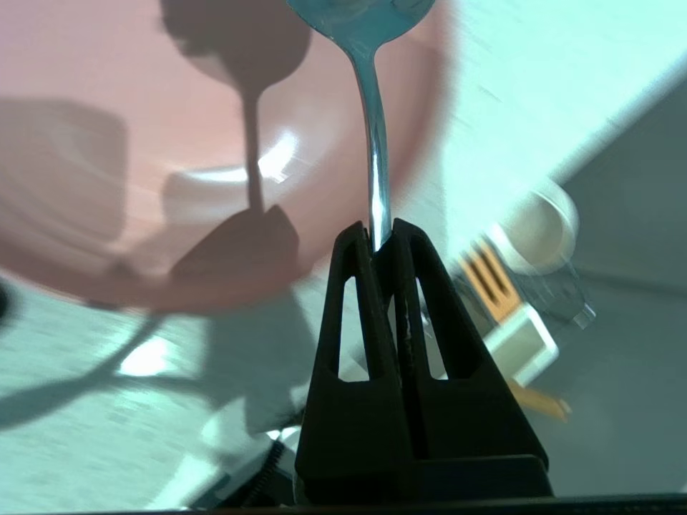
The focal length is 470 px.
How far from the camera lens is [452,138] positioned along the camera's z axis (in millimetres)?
213

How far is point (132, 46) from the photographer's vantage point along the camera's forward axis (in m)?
0.166

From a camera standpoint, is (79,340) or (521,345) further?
(521,345)

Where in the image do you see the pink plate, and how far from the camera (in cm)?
[99,144], 16.6 cm

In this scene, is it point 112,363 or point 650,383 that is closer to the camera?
point 112,363

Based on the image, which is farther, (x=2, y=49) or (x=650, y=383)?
(x=650, y=383)

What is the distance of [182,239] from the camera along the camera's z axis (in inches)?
7.04

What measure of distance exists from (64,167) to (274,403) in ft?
0.405

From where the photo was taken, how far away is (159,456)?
0.189m

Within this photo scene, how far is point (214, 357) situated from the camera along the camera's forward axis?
19.1 cm

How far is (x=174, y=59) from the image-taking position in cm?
17.0

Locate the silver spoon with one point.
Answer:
(373, 154)

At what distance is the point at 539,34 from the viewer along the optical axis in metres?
0.223

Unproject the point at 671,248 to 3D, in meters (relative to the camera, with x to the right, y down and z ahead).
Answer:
(0.417, -0.011, 0.589)

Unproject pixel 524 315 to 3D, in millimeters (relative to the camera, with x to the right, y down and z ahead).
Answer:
(226, 73, 582)

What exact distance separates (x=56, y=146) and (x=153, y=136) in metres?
0.032

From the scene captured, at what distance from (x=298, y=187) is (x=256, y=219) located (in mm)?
21

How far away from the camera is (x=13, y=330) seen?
6.58 inches

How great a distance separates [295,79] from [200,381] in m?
0.128
